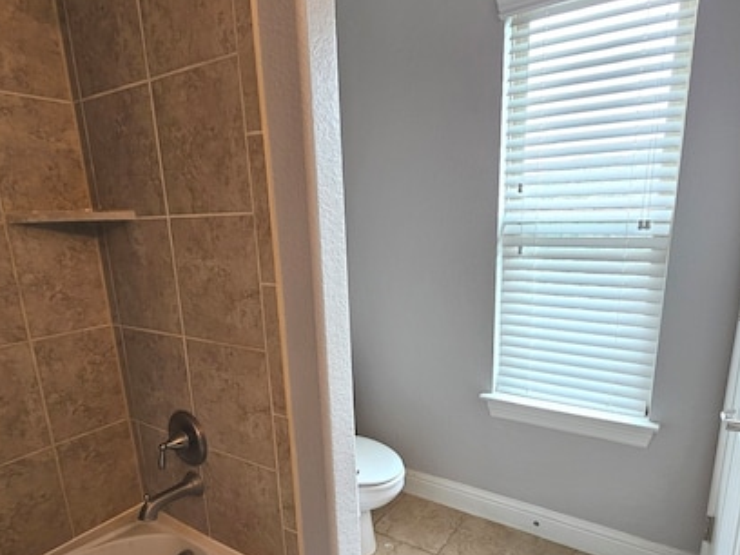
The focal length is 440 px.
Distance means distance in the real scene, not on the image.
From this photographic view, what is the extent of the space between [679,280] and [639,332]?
8.3 inches

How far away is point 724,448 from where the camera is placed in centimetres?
121

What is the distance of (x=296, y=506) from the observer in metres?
1.05

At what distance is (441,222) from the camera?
5.89 ft

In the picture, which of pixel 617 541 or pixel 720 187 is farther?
pixel 617 541

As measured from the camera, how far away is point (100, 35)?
1204 millimetres

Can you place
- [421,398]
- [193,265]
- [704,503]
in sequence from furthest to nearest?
[421,398] → [704,503] → [193,265]

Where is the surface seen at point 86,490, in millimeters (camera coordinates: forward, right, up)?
(1325, -872, -668)

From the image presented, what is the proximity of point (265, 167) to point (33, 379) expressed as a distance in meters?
0.92

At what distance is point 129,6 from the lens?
3.69 ft

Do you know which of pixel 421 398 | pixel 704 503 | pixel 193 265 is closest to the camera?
pixel 193 265

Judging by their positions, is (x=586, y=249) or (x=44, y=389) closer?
(x=44, y=389)

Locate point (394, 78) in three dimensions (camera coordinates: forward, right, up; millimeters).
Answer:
(1860, 109, 776)

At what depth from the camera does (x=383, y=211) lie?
1945 millimetres

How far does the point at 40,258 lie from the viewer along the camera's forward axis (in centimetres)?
124

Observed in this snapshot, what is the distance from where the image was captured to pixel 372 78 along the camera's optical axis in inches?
75.8

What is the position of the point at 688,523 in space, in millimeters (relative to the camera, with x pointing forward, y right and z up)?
(1386, 1122, -867)

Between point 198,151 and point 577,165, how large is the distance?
1.19m

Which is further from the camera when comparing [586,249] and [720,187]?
[586,249]

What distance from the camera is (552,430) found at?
162 centimetres

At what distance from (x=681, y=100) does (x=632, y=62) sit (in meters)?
0.19

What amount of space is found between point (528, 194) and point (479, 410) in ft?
2.92

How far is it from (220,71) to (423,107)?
99 centimetres
